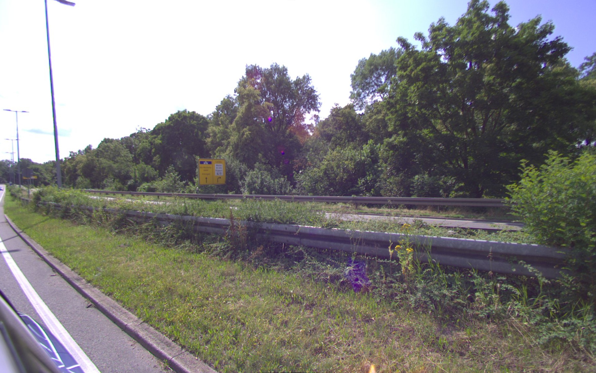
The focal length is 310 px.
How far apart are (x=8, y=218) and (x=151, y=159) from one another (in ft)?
215

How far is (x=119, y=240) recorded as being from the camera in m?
7.61

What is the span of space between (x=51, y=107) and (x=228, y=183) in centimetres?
1530

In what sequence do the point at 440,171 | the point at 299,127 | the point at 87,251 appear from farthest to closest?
the point at 299,127, the point at 440,171, the point at 87,251

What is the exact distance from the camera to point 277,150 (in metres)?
38.9

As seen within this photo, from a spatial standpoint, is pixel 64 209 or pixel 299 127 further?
pixel 299 127

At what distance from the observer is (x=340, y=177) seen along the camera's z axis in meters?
20.7

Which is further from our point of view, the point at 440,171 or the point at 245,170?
the point at 245,170

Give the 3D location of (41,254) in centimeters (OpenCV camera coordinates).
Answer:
(-560, 149, 689)

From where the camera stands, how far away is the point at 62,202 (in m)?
13.2

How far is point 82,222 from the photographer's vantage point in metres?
10.8

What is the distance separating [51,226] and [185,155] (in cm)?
6837

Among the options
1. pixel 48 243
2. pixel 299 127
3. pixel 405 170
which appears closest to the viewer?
pixel 48 243

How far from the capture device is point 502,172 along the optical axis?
50.6ft

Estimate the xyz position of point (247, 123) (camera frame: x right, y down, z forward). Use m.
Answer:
(-5.04, -6.61, 34.07)

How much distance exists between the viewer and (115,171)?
167ft

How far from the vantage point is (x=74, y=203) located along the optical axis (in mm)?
11948

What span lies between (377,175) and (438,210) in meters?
5.90

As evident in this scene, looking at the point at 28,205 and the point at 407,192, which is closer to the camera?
the point at 407,192

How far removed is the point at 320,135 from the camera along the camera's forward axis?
53933 mm

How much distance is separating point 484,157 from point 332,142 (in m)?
32.6

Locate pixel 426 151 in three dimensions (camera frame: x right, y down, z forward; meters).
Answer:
(6.97, -1.72, 16.23)

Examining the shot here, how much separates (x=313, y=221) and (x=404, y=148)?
13.6m
